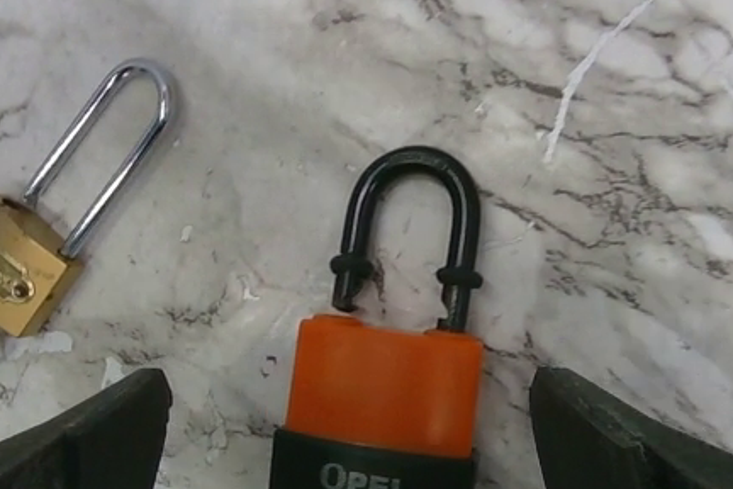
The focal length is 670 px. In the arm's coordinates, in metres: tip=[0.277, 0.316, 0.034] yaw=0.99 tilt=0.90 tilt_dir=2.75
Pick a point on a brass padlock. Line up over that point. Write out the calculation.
Brass padlock: pixel (12, 265)
Going straight down, the gripper lands at: (349, 380)
Error right in the image: about -0.091 m
Error up in the image: about 0.028 m
Image right, in the arm's axes = (cos(yaw), sin(yaw)) = (cos(0.99), sin(0.99)) = (0.549, 0.836)
Image up, in the arm's axes = (-sin(yaw), cos(yaw)) = (-0.836, 0.549)
Move = error right * image right + error up * image up = -0.091 * (0.549, 0.836) + 0.028 * (-0.836, 0.549) = (-0.073, -0.061) m
Goal = tip + move = (0.277, 0.316) + (-0.073, -0.061) = (0.204, 0.255) m
Distance to move = sqrt((-0.073)^2 + (-0.061)^2) = 0.095 m
Already lined up (within 0.02 m)? 0.095 >= 0.02, so no
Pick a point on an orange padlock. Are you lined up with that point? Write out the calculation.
Orange padlock: pixel (374, 444)
Going straight down, the gripper lands at: (349, 380)
Error right in the image: about 0.007 m
Error up in the image: about -0.012 m
Image right, in the arm's axes = (cos(yaw), sin(yaw)) = (cos(0.99), sin(0.99)) = (0.549, 0.836)
Image up, in the arm's axes = (-sin(yaw), cos(yaw)) = (-0.836, 0.549)
Move = error right * image right + error up * image up = 0.007 * (0.549, 0.836) + (-0.012) * (-0.836, 0.549) = (0.014, -0.001) m
Goal = tip + move = (0.277, 0.316) + (0.014, -0.001) = (0.291, 0.315) m
Distance to move = sqrt(0.014^2 + (-0.001)^2) = 0.014 m
Lined up (within 0.02 m)? 0.014 < 0.02, so yes
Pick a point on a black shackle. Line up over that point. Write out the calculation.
Black shackle: pixel (352, 269)
Going straight down, the gripper lands at: (349, 380)
Error right in the image: about -0.001 m
Error up in the image: about 0.026 m
Image right, in the arm's axes = (cos(yaw), sin(yaw)) = (cos(0.99), sin(0.99)) = (0.549, 0.836)
Image up, in the arm's axes = (-sin(yaw), cos(yaw)) = (-0.836, 0.549)
Move = error right * image right + error up * image up = -0.001 * (0.549, 0.836) + 0.026 * (-0.836, 0.549) = (-0.022, 0.013) m
Goal = tip + move = (0.277, 0.316) + (-0.022, 0.013) = (0.255, 0.329) m
Distance to move = sqrt((-0.022)^2 + 0.013^2) = 0.026 m
Already lined up (within 0.02 m)? 0.026 >= 0.02, so no
